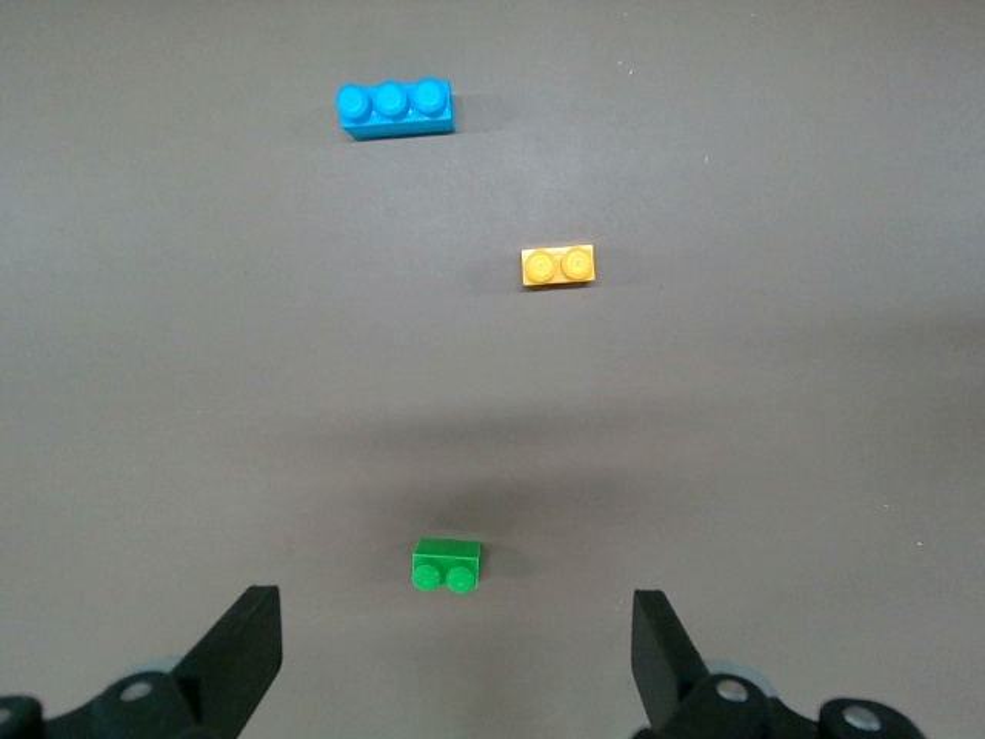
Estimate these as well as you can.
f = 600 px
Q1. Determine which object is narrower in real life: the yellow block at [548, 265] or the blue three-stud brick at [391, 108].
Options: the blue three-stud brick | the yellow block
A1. the yellow block

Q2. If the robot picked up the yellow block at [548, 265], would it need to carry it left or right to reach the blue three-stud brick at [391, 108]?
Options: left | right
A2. left

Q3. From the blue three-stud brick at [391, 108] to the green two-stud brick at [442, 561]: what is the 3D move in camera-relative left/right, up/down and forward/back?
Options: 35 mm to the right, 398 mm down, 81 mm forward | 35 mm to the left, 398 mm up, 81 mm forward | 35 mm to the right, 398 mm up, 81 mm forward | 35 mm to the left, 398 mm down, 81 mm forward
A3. 35 mm to the right, 398 mm down, 81 mm forward

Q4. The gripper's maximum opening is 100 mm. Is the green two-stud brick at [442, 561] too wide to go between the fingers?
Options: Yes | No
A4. No

